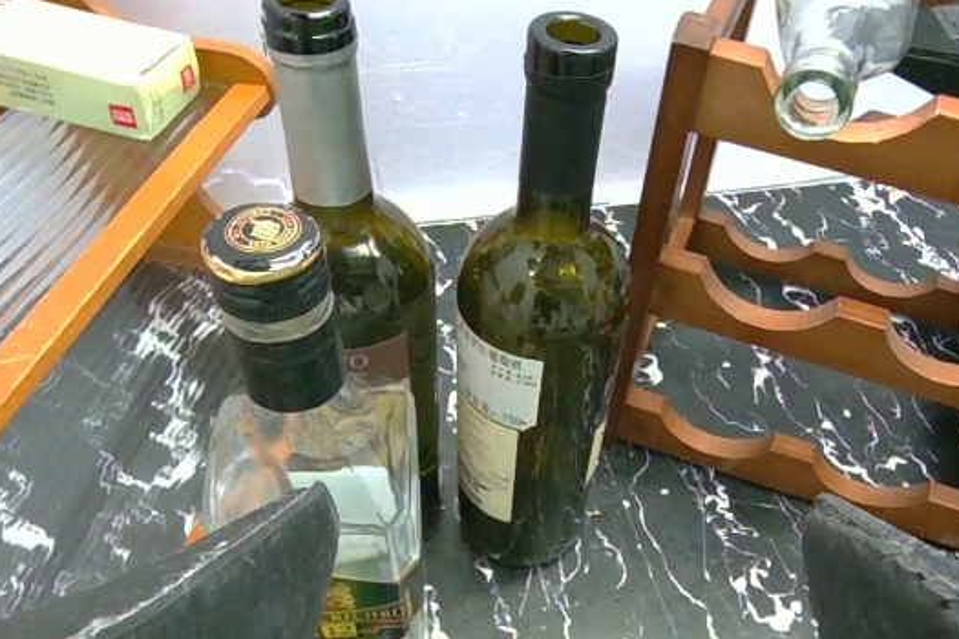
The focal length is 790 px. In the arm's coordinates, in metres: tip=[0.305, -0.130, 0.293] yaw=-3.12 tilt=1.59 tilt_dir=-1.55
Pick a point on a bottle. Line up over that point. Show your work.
Bottle: at (543, 261)
Where the gripper would land: below the image
Error right in the image ≈ -0.002 m
Error up in the image ≈ 0.158 m
Image right, in the arm's axes = (cos(yaw), sin(yaw)) = (cos(-3.12), sin(-3.12)) = (-1.000, -0.022)
Image up, in the arm's axes = (-sin(yaw), cos(yaw)) = (0.022, -1.000)
Move = error right × image right + error up × image up = -0.002 × (-1.000, -0.022) + 0.158 × (0.022, -1.000) = (0.005, -0.158) m
New position = tip + move = (0.305, -0.130) + (0.005, -0.158) = (0.310, -0.288) m
Length of the move = √(0.005² + (-0.158)²) = 0.158 m
Lined up already (within 0.02 m)? 0.158 ≥ 0.02, so no
